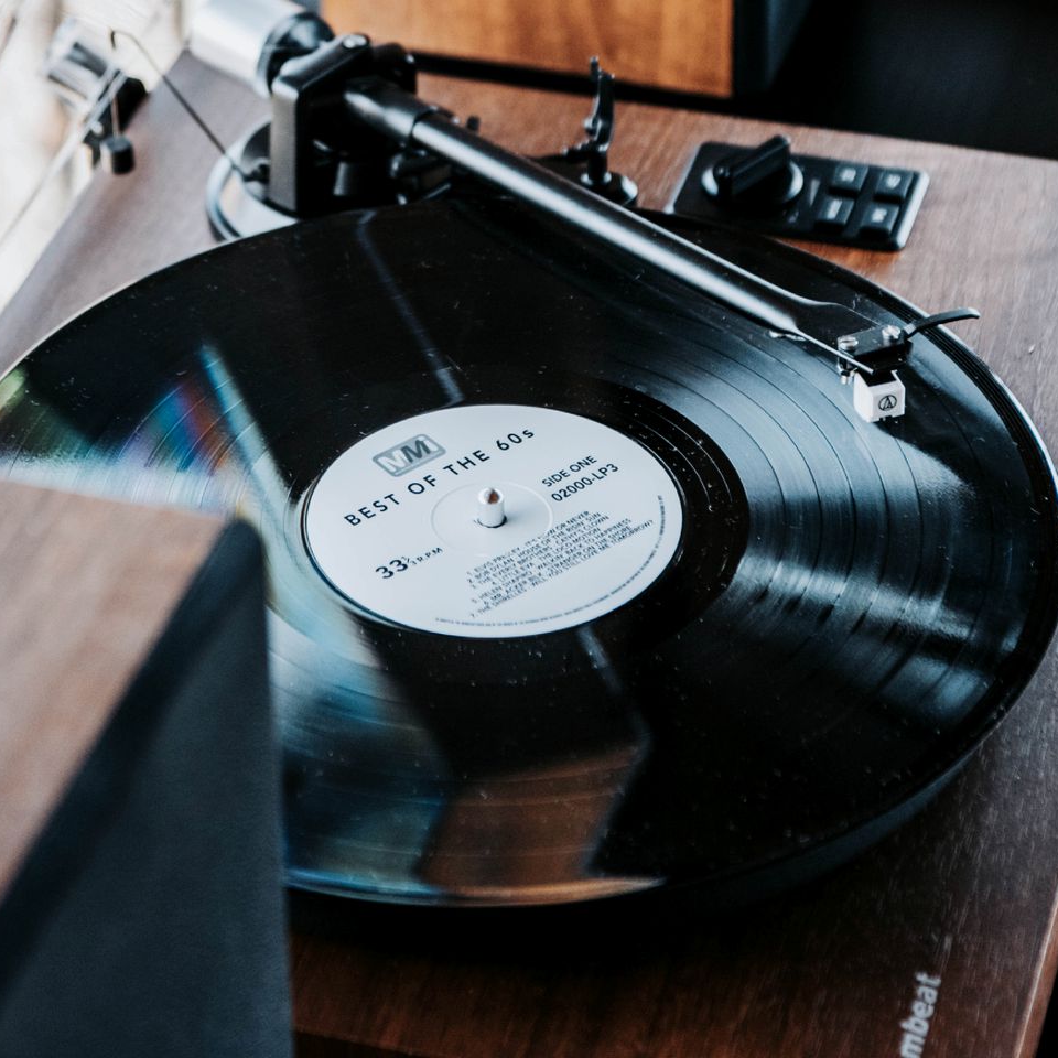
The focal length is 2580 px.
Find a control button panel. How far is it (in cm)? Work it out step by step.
Location: (801, 194)
Endpoints: (681, 181), (919, 206)
Size in pixels = √((919 − 681)² + (206 − 181)²) = 239 px
Real size ≈ 7.8 cm
Depth = focal length × real size ÷ size in pixels = 2580 × 7.8 ÷ 239 = 84.2 cm
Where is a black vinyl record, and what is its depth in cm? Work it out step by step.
Location: (637, 580)
Endpoints: (2, 381), (1017, 682)
Size in pixels = √((1017 − 2)² + (682 − 381)²) = 1059 px
Real size ≈ 27.5 cm
Depth = focal length × real size ÷ size in pixels = 2580 × 27.5 ÷ 1059 = 67.0 cm
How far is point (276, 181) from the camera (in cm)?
81.2
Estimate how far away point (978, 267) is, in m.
0.817
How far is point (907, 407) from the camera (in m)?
0.695
